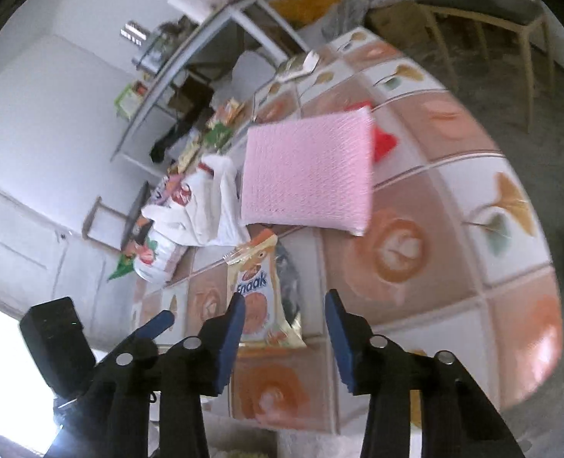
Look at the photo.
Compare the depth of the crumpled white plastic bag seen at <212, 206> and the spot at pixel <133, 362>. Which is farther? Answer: the crumpled white plastic bag seen at <212, 206>
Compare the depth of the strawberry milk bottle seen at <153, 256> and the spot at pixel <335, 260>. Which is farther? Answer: the strawberry milk bottle seen at <153, 256>
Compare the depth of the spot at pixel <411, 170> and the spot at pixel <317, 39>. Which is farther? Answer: the spot at pixel <317, 39>
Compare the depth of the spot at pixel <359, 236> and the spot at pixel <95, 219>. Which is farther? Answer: the spot at pixel <95, 219>
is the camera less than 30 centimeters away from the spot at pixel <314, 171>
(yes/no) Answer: yes
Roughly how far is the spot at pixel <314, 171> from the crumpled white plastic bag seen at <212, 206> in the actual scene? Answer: about 17.1 centimeters
